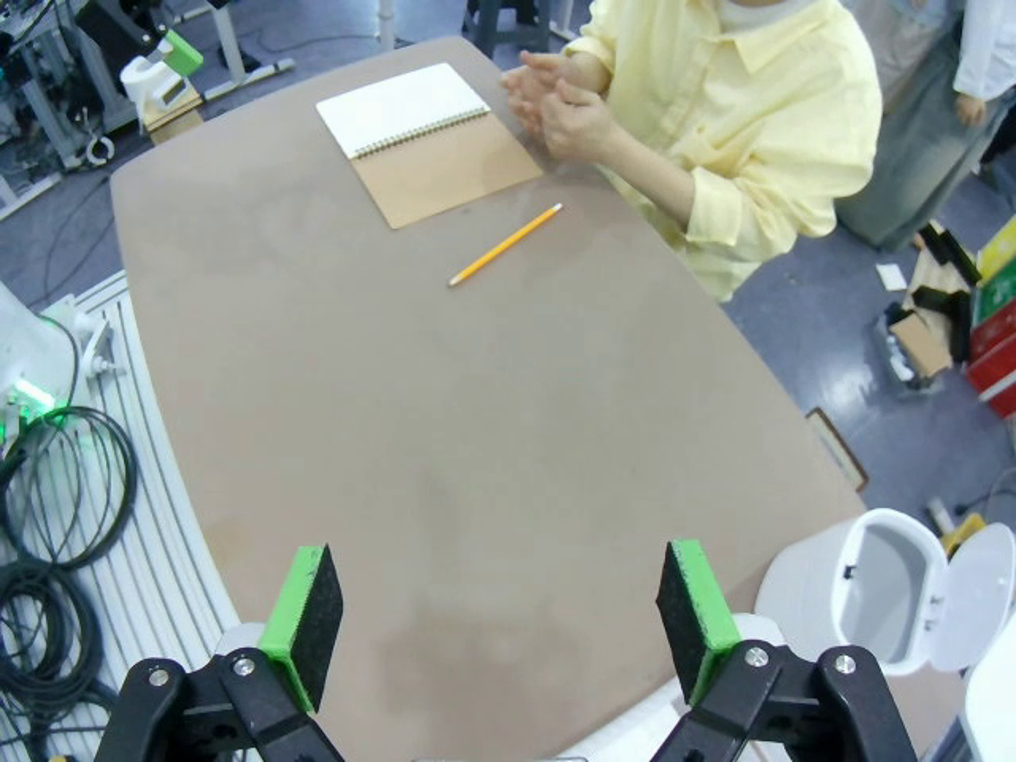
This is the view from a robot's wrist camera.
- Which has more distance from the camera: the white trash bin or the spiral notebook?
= spiral notebook
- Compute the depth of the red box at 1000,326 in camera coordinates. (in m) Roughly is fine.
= 1.59
